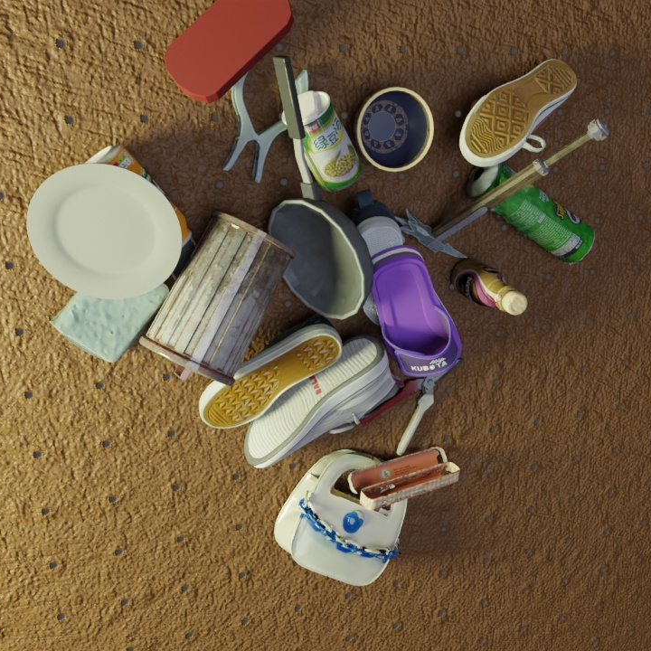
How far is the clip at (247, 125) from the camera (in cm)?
110.9
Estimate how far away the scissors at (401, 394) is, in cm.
133.6
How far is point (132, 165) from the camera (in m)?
1.000
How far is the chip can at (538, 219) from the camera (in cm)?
128.2
